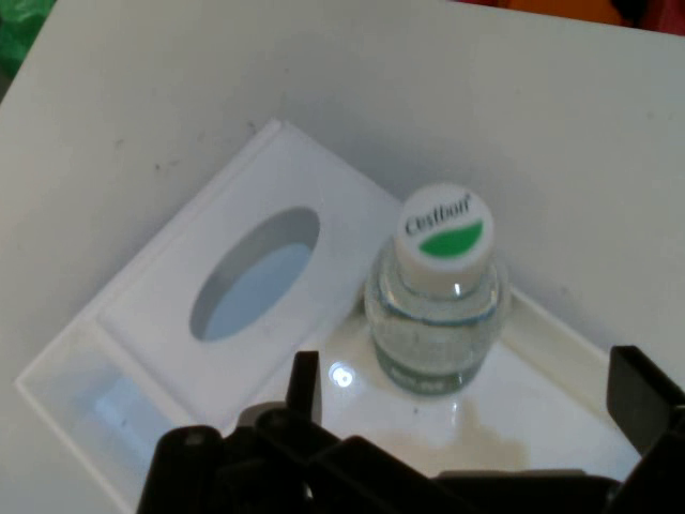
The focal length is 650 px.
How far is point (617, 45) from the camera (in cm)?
45.5
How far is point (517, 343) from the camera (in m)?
0.374
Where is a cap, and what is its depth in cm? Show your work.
Pixel: (445, 227)
Edge pixels: (430, 292), (458, 187)
Size in pixels = √((458 - 430)² + (292 - 187)²) = 109 px
Real size ≈ 3.7 cm
Distance = focal length × real size / size in pixels = 650 × 3.7 / 109 = 22.1 cm
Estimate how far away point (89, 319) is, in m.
0.338
